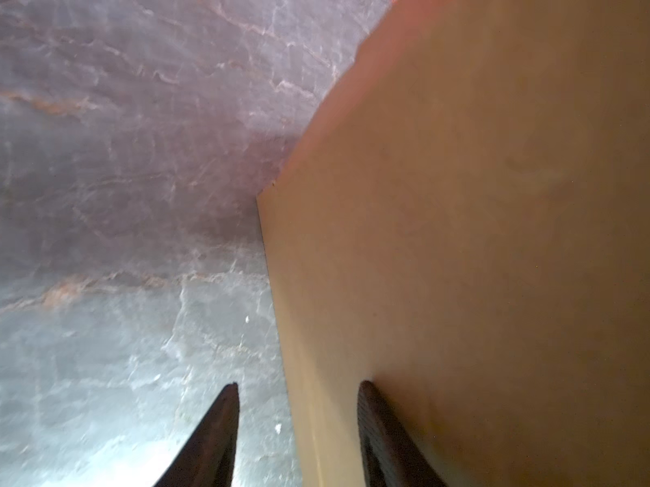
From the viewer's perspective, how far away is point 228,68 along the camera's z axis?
0.206m

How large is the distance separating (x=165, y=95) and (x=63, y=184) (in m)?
0.083

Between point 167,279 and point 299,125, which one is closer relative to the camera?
point 167,279

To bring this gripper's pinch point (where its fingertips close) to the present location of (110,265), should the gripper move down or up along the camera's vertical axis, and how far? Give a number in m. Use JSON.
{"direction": "up", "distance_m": 0.038}

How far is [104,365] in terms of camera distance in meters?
0.146

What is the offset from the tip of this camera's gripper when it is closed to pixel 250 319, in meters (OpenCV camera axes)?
(-0.045, 0.001, 0.102)

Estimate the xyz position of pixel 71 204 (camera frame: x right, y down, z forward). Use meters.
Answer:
(-0.146, -0.021, 0.143)

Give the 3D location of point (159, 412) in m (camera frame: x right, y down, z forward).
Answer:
(-0.102, 0.097, 0.160)

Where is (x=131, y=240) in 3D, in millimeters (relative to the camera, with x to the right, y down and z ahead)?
(-121, -2, 159)

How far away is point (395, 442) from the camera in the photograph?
7.0 centimetres

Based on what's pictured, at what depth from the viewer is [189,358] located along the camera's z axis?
0.171 metres

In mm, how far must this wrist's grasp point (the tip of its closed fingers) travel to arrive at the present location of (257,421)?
124

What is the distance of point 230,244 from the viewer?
19.4cm

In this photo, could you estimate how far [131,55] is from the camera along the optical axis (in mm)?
168

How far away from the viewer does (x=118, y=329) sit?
5.96 inches

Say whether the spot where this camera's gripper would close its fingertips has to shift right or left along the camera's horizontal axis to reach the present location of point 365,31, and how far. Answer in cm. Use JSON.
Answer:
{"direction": "right", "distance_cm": 5.2}

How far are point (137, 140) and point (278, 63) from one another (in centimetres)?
13.3

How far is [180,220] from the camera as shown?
0.578ft

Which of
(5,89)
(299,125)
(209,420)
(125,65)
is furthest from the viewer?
(299,125)

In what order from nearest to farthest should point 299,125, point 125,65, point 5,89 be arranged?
point 5,89
point 125,65
point 299,125

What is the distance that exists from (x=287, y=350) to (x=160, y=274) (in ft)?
0.316

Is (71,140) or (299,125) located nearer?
(71,140)

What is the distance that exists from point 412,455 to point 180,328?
0.154 metres

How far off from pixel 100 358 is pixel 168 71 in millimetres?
178

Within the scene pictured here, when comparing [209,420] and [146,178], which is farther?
[146,178]

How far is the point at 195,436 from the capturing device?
68mm

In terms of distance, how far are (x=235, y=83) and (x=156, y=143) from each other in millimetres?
78
